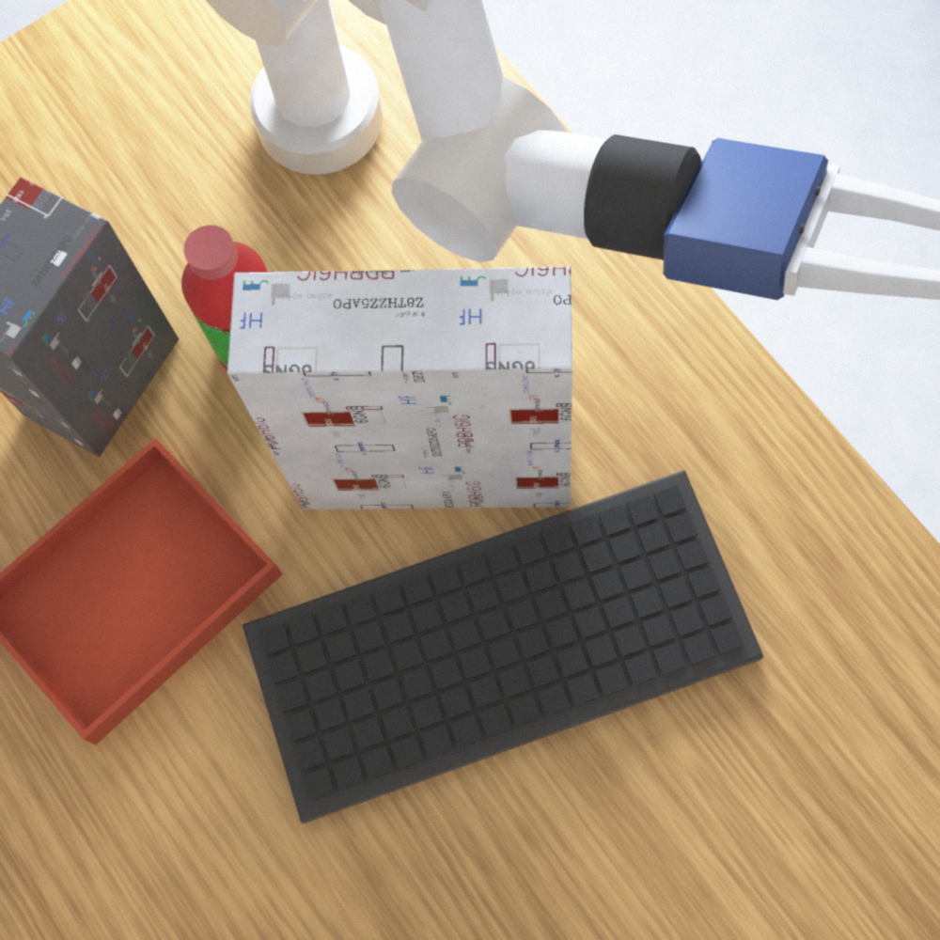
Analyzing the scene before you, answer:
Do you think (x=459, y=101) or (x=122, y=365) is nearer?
(x=459, y=101)

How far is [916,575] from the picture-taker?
91.0cm

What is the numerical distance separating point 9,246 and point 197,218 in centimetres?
21.0

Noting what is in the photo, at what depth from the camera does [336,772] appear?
2.868ft

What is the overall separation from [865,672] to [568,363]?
1.034ft

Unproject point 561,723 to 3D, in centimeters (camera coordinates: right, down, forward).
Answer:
(5.6, 15.5, 87.9)

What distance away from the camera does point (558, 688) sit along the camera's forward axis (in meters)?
0.883

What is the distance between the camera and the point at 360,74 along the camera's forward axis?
1016 mm

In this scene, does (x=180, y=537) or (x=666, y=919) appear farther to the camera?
(x=180, y=537)

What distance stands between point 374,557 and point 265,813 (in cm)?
17.4

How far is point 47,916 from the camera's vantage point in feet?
2.863

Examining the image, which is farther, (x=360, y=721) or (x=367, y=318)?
(x=360, y=721)

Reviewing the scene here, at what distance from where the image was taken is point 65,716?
88.7cm

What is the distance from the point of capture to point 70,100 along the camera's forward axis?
106.5cm

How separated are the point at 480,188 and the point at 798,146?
144.2 cm

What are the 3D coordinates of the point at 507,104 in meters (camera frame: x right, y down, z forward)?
(0.020, -0.196, 0.772)

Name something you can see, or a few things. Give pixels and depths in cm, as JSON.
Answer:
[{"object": "box", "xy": [410, 384], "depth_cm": 74.4}]

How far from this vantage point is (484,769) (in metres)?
0.886
